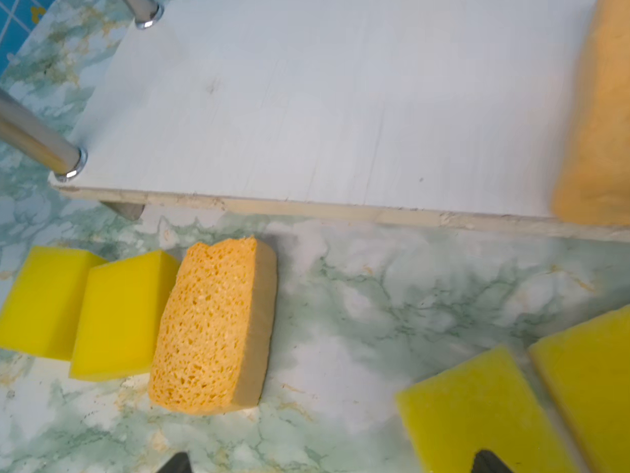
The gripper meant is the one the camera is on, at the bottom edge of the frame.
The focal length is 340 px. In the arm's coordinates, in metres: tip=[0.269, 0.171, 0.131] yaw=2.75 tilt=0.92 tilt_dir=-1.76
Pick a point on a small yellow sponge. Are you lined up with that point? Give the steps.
Small yellow sponge: pixel (34, 326)
Where the gripper would land if lowered vertically: (377, 452)
Offset right in the image ≈ -0.268 m
Offset up in the image ≈ 0.085 m
Image right, in the arm's axes = (cos(yaw), sin(yaw)) = (cos(2.75), sin(2.75)) = (-0.924, 0.382)
Image up, in the arm's axes = (-sin(yaw), cos(yaw)) = (-0.382, -0.924)
Move = offset right × image right + offset up × image up = -0.268 × (-0.924, 0.382) + 0.085 × (-0.382, -0.924) = (0.215, -0.181) m
Goal = tip + move = (0.269, 0.171) + (0.215, -0.181) = (0.484, -0.010) m
Length of the move = √(0.215² + (-0.181)²) = 0.281 m
Lined up (within 0.02 m)? 0.281 ≥ 0.02, so no
